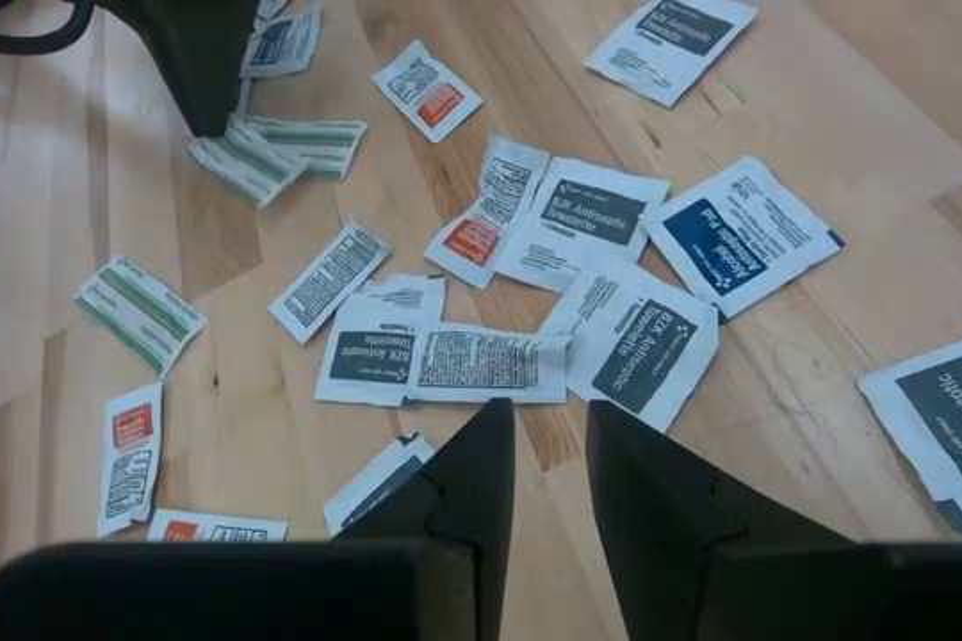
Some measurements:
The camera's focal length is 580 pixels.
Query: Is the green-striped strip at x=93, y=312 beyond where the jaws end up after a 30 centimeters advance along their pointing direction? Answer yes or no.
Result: No
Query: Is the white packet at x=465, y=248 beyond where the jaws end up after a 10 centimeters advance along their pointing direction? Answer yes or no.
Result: Yes
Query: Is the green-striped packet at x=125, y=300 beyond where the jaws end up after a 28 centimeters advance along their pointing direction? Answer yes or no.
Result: No
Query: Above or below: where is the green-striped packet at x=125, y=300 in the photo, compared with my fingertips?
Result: Above
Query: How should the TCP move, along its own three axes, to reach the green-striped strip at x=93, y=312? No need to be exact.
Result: Left: 22 centimeters, down: 4 centimeters, forward: 19 centimeters
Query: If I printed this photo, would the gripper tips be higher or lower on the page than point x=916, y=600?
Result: Higher
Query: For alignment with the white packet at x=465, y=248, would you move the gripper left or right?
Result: Left
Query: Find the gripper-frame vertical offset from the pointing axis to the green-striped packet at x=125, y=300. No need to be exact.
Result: Down: 4 centimeters
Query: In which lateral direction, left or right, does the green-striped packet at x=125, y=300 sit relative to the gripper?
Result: Left
